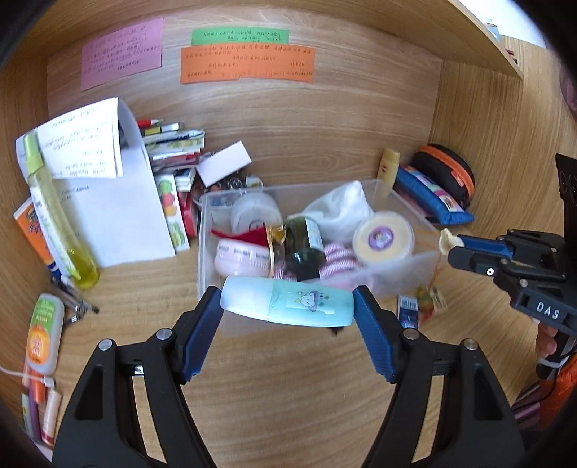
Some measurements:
Operator: Point (206, 266) or point (252, 263), farther from camera?
Robot: Point (252, 263)
Operator: Tell me the distance between point (234, 233) and point (124, 301). In mm, please.
Robot: 167 mm
Operator: Depth to point (437, 309), please. In mm, please.
Robot: 212 mm
Operator: checking depth order, point (219, 63) or point (343, 77) nearer the camera?
Robot: Point (219, 63)
Operator: I want to know how far point (234, 233) is from the camera. In mm, please.
Robot: 265 mm
Operator: Tell me the distance from the camera to point (124, 301). In mm, please.
Robot: 206 mm
